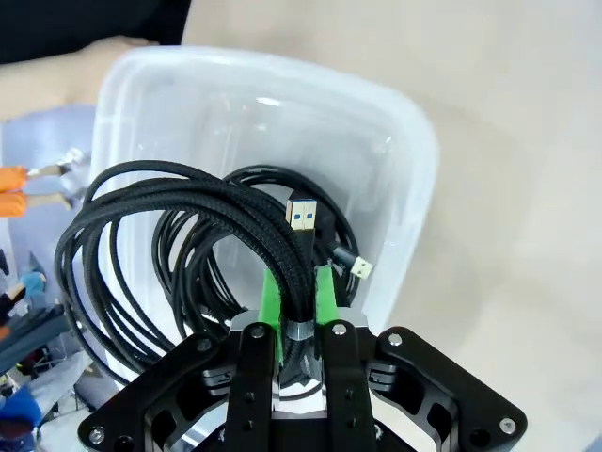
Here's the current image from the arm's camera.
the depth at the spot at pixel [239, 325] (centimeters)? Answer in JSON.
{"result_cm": 12.0}

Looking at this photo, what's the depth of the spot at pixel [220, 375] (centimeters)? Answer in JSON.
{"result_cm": 10.3}

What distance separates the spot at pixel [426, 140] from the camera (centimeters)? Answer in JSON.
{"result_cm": 13.4}

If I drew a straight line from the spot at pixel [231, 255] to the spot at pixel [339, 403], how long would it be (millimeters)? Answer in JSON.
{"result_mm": 249}

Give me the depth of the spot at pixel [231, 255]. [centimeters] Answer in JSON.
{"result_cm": 31.7}

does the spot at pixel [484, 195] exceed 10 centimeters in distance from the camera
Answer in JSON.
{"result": true}

